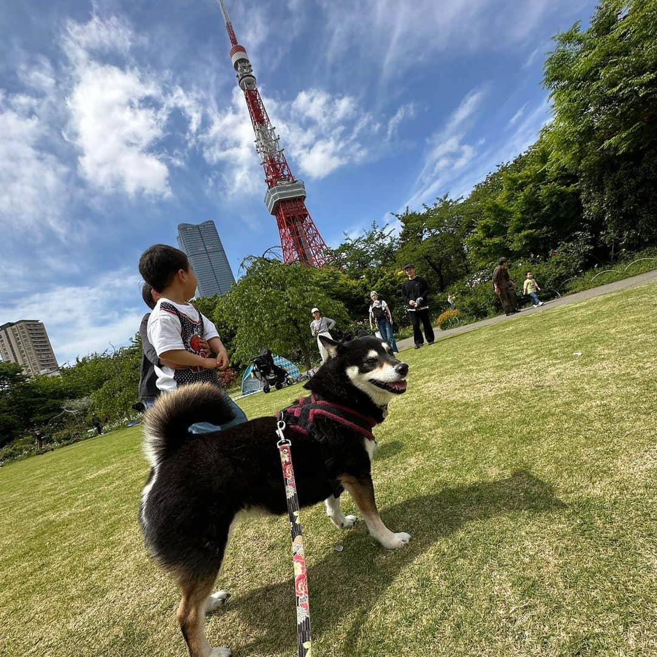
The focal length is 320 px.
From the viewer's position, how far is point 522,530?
1817 millimetres

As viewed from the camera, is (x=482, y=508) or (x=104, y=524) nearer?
(x=482, y=508)

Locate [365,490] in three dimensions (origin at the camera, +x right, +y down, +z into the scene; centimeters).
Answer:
(25, 107, 210)

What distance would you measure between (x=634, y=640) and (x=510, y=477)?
3.86 feet

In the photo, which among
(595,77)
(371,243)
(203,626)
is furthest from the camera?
(371,243)

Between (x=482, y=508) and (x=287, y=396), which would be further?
(x=287, y=396)

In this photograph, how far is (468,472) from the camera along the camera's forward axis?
254 cm

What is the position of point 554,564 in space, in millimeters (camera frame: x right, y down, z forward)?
(1105, 1156, 1556)

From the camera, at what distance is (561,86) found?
47.6 ft

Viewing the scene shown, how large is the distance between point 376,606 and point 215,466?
1.11m

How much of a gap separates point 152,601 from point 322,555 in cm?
119

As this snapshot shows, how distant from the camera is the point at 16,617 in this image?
2.38 metres

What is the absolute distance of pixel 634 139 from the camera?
44.3 feet

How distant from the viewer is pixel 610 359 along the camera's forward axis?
3.78 meters

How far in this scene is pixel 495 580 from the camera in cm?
157

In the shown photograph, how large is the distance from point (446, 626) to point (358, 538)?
94cm

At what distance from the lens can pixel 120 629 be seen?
78.8 inches

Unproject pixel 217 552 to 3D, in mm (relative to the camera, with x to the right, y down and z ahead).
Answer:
(-582, 1174, 1667)

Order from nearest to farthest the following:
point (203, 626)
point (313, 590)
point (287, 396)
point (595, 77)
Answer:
point (203, 626), point (313, 590), point (287, 396), point (595, 77)

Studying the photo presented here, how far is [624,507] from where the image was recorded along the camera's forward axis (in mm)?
1738

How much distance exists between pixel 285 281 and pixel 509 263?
51.3ft

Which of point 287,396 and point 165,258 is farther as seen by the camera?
point 287,396

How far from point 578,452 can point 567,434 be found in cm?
30
